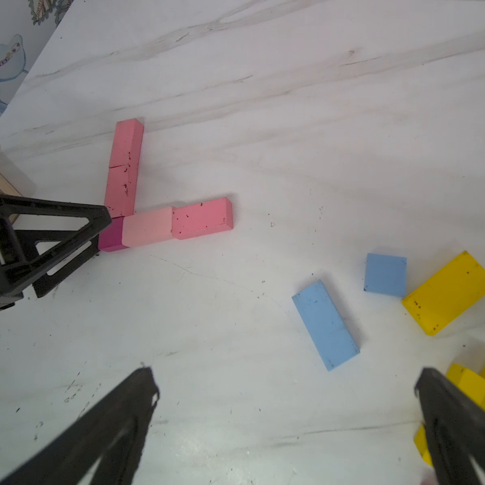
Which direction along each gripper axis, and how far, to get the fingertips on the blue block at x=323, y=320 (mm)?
31 mm right / 69 mm down / 105 mm forward
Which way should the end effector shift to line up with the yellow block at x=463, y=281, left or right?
right
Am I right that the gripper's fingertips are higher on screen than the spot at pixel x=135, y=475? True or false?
true
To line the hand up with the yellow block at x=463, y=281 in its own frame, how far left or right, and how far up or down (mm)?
134 mm right / 34 mm down
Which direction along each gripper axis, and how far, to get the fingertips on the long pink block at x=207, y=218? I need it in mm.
77 mm left / 20 mm down / 185 mm forward
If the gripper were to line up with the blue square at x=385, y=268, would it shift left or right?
right
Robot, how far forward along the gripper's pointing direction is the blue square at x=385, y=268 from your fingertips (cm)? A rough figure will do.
12 cm
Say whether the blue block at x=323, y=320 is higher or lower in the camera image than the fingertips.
higher
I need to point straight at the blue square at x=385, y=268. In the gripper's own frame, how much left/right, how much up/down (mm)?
81 mm right / 34 mm down
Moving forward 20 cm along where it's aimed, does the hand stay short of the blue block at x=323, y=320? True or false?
false
